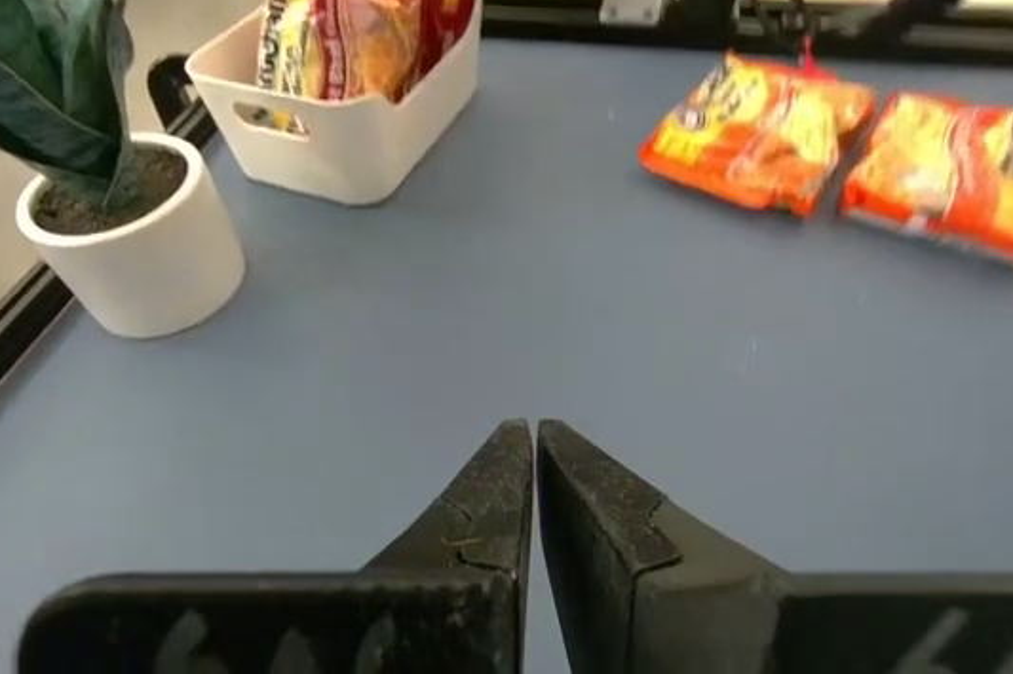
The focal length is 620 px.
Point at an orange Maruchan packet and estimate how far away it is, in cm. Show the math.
Position in the image: (744, 143)
Endpoints: (685, 102), (836, 158)
Span in the image = √((836 - 685)² + (158 - 102)²) = 161 px
True span ≈ 10.1 cm
Distance from the camera = focal length · true span / span in the image = 620 · 10.1 / 161 = 38.9 cm
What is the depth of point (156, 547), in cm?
27.3
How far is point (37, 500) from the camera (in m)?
0.290
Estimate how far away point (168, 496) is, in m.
0.288
